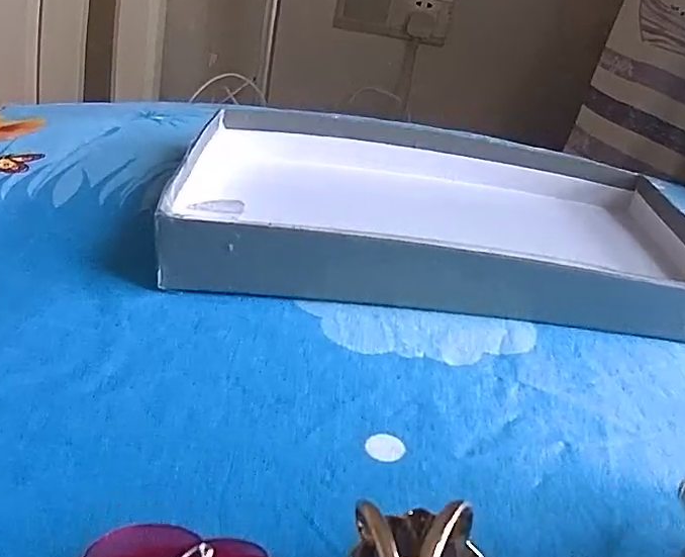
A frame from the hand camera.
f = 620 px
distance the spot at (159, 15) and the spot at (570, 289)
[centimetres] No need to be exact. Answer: 85 cm
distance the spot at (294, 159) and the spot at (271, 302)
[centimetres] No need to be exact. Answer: 16 cm
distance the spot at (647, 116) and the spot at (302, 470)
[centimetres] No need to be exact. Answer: 70 cm
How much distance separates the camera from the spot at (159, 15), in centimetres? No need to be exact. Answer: 88 cm
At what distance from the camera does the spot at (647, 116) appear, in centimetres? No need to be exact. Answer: 70 cm
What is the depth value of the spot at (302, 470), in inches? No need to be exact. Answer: 7 in
